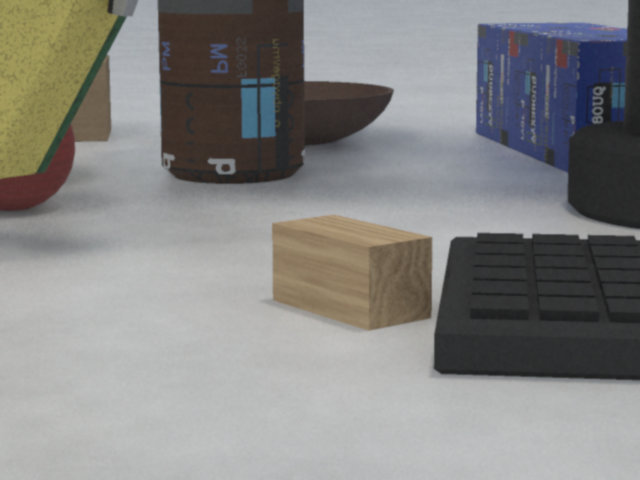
Guess how far the point at <394, 236> is from the lens. Report lengths in mm. A rough figure will do. Answer: 462 mm.
If I drew a straight line from the point at <168, 59> to the box located at <547, 84>, how long would it be (mm)? A rough figure will do. Answer: 205 mm.
How far from the camera would you say the box located at <547, 84> is (mm)? A rough figure will do. Answer: 788 mm.
Let me know the depth of the block located at <352, 271>. Report lengths in mm. A rough figure will do. Answer: 454 mm.
Camera-to-point at <577, 155> range (mm)? A rough figure will do. Answer: 636 mm.
camera to the point at <571, 121> distance pls
Report lengths in mm. A rough figure will do. Answer: 754 mm.
So how far away from us is the point at <593, 257> in this picture (mm)? A rough figure will do. Answer: 478 mm.
How far back from the lens is the point at <168, 59> (mm)? A rough figure will do. Answer: 729 mm.
